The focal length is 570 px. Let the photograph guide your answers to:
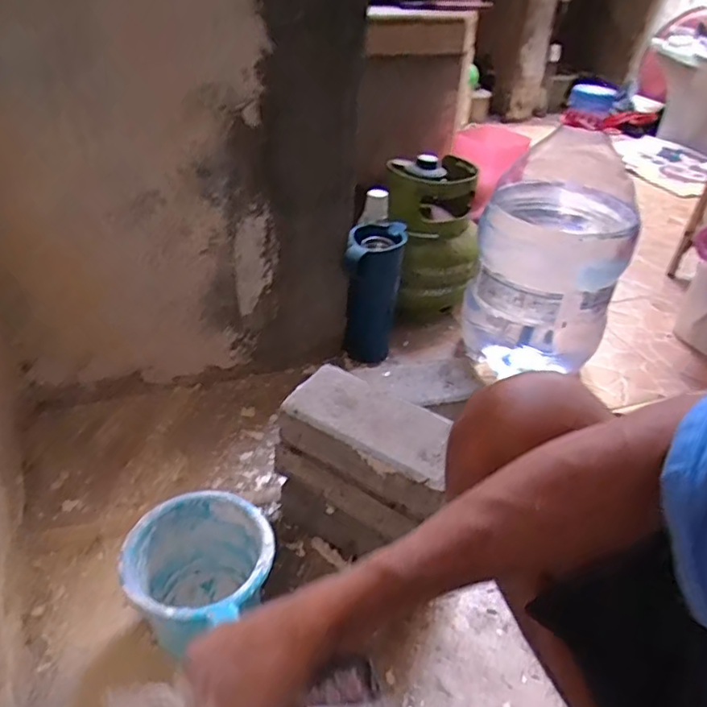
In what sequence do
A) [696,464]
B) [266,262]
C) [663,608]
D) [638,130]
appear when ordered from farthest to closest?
[638,130] > [266,262] > [663,608] > [696,464]

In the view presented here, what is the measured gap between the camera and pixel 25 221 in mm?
711

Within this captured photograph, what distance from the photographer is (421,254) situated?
103.0 cm

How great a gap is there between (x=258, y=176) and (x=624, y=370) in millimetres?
733

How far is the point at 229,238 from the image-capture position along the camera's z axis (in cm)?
81.8

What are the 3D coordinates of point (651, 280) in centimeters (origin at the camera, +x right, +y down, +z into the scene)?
(70.0, -17.1, 134.5)

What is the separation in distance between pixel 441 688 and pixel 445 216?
31.46 inches

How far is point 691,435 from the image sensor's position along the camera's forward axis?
288mm

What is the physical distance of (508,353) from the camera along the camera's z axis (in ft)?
3.379

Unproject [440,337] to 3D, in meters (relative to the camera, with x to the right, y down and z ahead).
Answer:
(0.172, -0.031, 1.125)

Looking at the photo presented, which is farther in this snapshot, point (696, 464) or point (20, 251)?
point (20, 251)

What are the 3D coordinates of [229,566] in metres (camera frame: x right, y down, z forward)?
(-0.146, 0.249, 0.670)

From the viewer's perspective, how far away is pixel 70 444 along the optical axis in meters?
0.801

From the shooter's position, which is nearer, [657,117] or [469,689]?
[469,689]

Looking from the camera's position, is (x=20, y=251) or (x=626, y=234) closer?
(x=20, y=251)

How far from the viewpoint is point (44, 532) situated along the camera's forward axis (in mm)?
704

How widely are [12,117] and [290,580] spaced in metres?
0.616

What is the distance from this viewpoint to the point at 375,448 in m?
0.611

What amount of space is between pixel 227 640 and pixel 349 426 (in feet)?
1.022

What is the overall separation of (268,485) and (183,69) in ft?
1.761

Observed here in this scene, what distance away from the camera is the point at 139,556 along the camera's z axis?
0.577 m

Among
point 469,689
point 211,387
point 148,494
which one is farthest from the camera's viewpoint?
point 211,387

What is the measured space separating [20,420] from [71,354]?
0.113 metres
